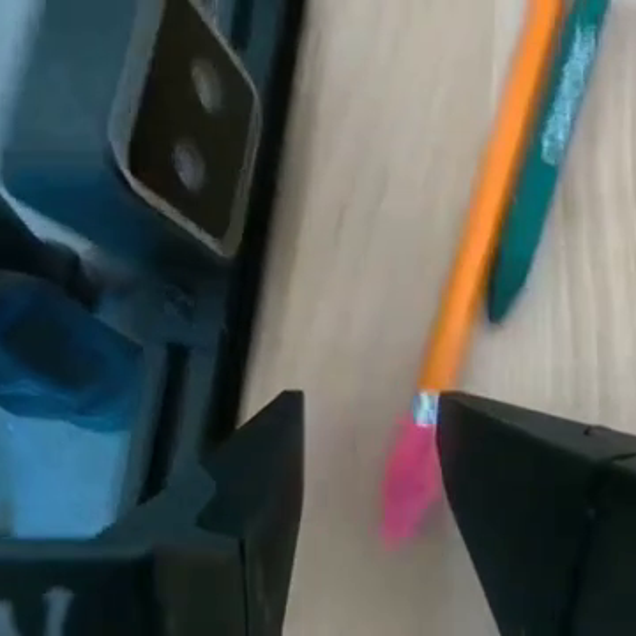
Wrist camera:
what in-plane offset gets the end effector aligned with the orange pencil at pixel (412,483) in the wrist cam view
I need it in millimetres. Don't use digits. Seven millimetres right, eighteen millimetres down
